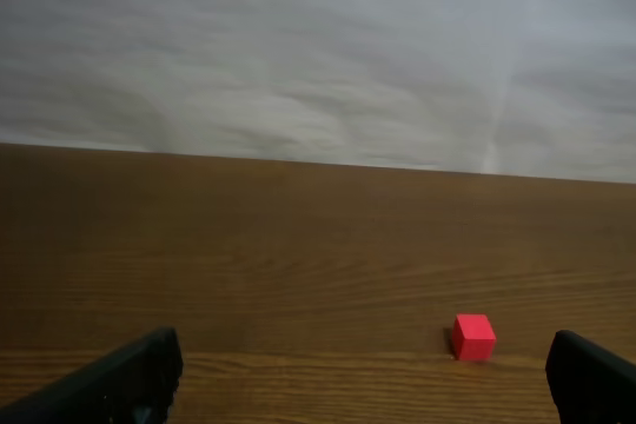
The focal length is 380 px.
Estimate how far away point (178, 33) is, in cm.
53.0
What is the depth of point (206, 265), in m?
0.39
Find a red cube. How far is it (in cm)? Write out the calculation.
Location: (474, 336)
Edges: (474, 315), (474, 359)
Apparent span = 359 - 315 = 44 px
True span ~ 3.6 cm
Depth = focal length * true span / apparent span = 380 * 3.6 / 44 = 31.1 cm
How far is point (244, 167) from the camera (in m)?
0.59
